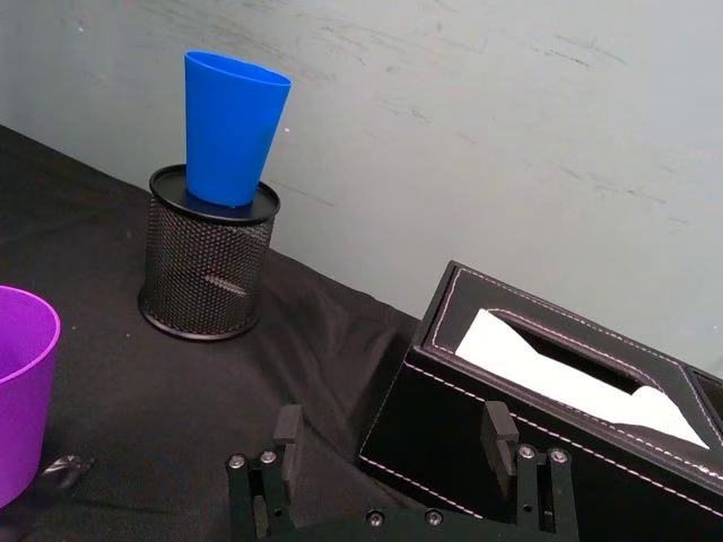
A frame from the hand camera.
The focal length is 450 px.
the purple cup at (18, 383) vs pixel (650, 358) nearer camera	purple cup at (18, 383)
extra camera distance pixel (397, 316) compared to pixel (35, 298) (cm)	23.0
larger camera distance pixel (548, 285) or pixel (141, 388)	pixel (548, 285)
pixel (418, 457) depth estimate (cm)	24.4
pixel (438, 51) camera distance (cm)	60.2
